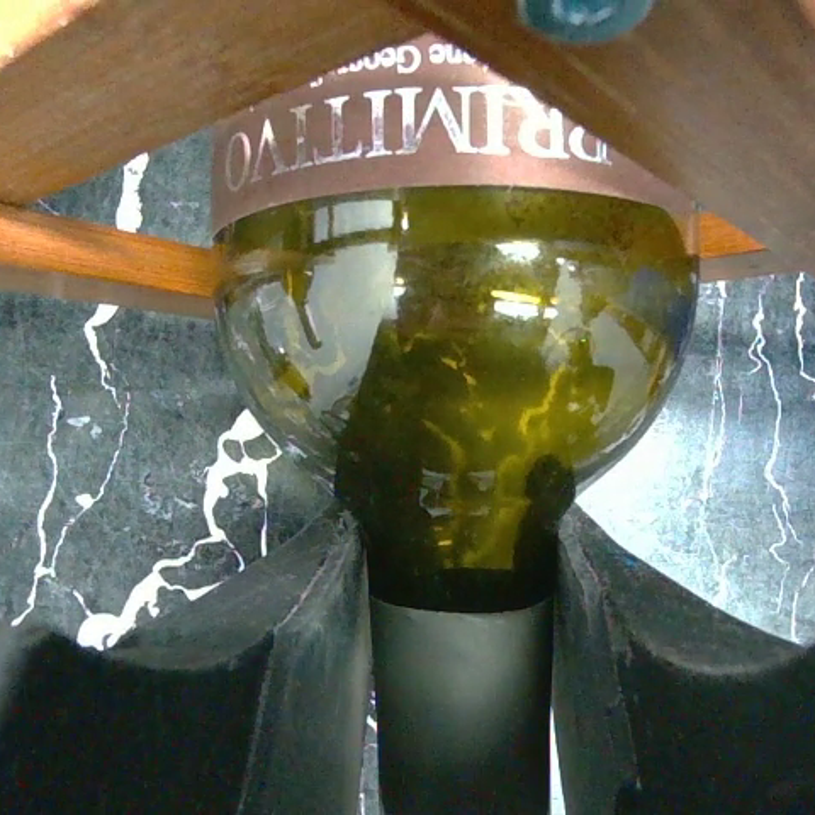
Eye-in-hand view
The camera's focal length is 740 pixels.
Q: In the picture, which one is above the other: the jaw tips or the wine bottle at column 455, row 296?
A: the wine bottle at column 455, row 296
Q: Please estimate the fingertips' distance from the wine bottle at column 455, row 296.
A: 6.7 centimeters
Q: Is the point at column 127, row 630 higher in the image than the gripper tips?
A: no
